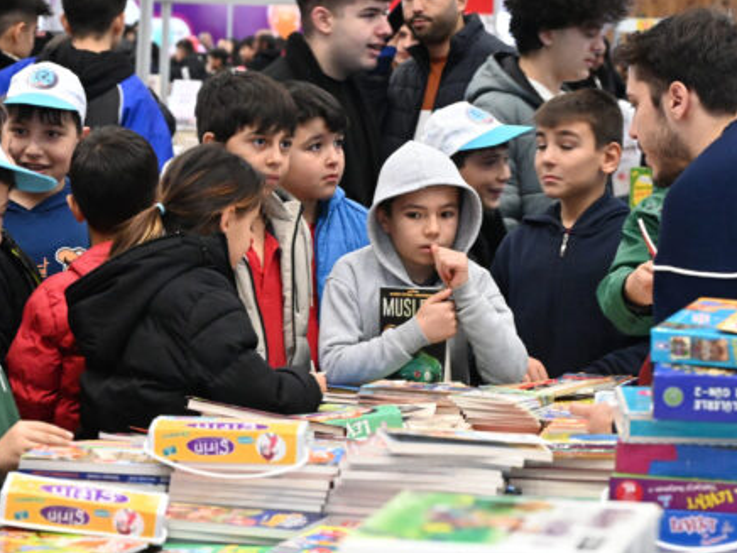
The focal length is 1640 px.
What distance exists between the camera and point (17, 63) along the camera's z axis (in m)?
5.93

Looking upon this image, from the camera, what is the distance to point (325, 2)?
5642mm

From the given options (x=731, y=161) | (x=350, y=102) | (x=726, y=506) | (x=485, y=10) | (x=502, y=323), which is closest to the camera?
(x=726, y=506)

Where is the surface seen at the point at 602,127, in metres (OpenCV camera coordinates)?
(0.70, -0.44, 4.90)

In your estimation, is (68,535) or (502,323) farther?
(502,323)

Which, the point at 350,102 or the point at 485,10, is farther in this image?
the point at 485,10

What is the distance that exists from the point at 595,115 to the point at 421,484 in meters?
2.34

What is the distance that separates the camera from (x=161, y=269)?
343 cm

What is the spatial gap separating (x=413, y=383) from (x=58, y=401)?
845 millimetres

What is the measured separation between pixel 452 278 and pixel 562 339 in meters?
0.74

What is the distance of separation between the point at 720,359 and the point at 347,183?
3076 millimetres

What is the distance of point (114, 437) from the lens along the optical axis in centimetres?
319

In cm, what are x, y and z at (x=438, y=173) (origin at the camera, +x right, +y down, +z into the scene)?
(18, -26, 420)

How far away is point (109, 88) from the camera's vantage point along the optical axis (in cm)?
573

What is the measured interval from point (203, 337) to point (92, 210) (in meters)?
0.94

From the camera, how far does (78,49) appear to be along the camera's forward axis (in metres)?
5.76

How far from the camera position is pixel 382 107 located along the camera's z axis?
6.11 m

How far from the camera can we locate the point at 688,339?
257 centimetres

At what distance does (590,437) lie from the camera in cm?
309

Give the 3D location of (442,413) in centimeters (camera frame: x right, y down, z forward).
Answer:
(16, 30, 364)

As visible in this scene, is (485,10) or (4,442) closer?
(4,442)

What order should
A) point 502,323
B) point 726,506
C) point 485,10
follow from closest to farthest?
1. point 726,506
2. point 502,323
3. point 485,10

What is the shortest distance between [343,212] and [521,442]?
191 centimetres
